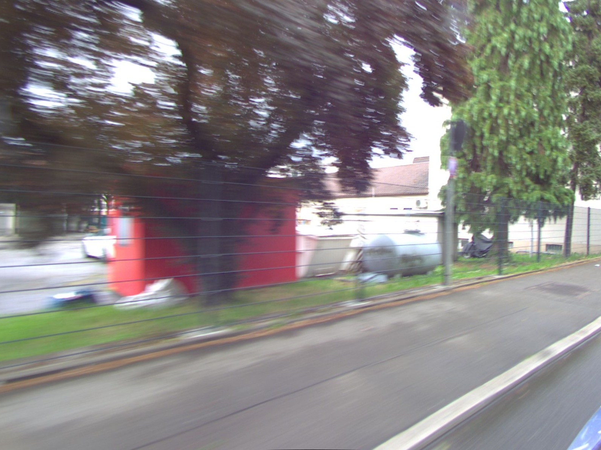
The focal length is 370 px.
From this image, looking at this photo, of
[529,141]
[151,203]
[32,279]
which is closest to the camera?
[151,203]

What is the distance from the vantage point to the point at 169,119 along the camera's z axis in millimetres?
4901

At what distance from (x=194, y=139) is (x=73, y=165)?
1720mm

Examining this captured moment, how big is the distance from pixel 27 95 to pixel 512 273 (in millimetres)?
9792

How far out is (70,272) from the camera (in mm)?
11869

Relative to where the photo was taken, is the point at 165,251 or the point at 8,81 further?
the point at 165,251

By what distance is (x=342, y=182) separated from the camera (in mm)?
8742

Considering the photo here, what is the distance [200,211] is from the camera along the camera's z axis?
19.5 ft

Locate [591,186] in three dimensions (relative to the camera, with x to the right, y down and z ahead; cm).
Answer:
(1152, -148, 1433)

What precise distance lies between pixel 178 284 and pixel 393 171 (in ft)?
89.5

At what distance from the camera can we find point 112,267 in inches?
360

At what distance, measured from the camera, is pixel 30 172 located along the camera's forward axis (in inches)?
197

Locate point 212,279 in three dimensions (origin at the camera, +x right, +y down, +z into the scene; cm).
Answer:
(-153, 92, 656)

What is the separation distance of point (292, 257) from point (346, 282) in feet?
5.11

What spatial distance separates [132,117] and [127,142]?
5.08 feet

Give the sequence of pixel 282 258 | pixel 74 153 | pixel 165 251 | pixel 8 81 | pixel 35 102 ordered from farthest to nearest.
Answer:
pixel 282 258 > pixel 165 251 > pixel 35 102 > pixel 74 153 > pixel 8 81

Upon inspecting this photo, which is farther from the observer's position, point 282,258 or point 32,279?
point 32,279

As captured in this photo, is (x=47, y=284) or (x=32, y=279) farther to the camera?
(x=32, y=279)

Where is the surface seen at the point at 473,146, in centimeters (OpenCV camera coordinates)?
(600, -261, 1266)

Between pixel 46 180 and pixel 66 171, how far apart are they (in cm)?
21

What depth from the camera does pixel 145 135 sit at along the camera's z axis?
619cm

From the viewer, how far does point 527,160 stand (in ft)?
37.9

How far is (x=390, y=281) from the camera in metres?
9.74
